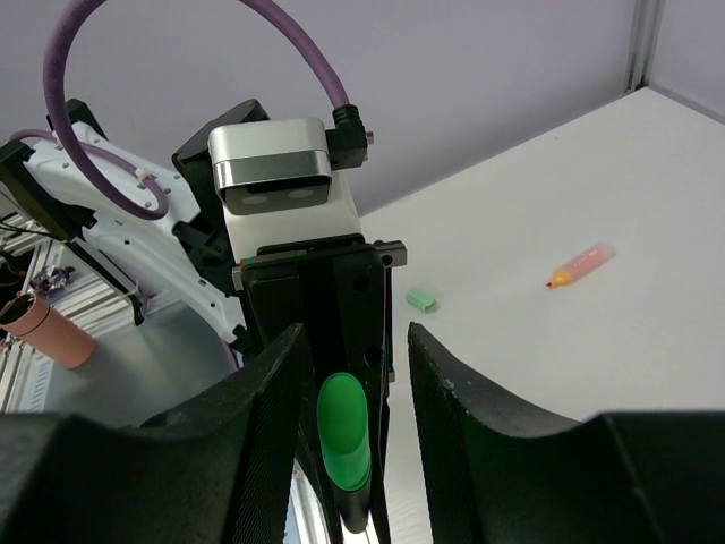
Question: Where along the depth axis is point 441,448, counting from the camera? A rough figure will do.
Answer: 86 mm

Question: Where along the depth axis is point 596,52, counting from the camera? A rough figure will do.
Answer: 777 mm

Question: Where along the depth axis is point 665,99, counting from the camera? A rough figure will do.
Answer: 755 mm

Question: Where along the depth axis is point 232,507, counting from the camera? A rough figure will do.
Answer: 65 mm

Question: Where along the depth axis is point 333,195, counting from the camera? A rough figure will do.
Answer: 189 mm

